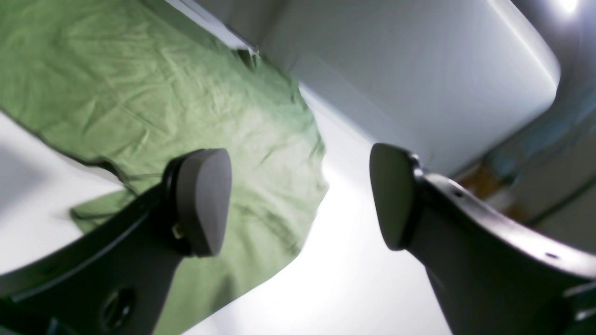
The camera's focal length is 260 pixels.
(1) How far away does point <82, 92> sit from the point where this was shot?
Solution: 26.2 cm
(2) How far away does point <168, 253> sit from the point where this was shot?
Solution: 7.7 cm
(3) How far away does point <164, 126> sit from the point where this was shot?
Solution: 30.1 cm
